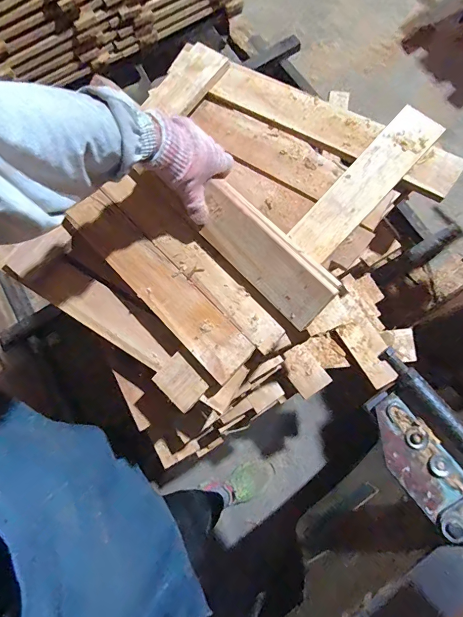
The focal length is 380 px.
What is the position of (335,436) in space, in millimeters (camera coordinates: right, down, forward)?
(367, 453, 1327)

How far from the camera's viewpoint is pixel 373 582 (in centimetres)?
48.4

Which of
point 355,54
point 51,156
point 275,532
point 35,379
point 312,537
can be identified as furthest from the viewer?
point 355,54

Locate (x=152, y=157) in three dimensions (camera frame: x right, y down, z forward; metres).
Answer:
(-0.097, -0.183, 0.457)

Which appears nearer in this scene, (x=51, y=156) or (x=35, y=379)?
(x=51, y=156)

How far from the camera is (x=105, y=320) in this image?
2.003 feet

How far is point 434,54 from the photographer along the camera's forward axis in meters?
1.847

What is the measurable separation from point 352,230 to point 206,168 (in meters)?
0.237

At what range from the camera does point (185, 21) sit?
1.470m

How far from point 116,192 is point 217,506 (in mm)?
865

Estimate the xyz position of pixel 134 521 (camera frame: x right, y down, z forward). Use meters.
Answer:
(-0.166, 0.367, 0.644)

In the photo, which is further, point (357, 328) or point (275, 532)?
point (275, 532)

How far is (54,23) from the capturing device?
1239mm

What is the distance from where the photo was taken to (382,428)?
493 mm

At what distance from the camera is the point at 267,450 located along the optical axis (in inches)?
51.01

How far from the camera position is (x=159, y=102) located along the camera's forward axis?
679 millimetres

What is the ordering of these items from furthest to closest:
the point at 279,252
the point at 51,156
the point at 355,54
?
the point at 355,54
the point at 279,252
the point at 51,156

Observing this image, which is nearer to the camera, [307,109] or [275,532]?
[307,109]

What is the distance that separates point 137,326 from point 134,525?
34.4cm

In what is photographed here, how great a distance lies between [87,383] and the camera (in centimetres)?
137.7

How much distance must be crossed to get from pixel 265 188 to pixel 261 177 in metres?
0.023

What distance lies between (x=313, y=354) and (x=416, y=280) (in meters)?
0.816

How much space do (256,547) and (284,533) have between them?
9.7 cm
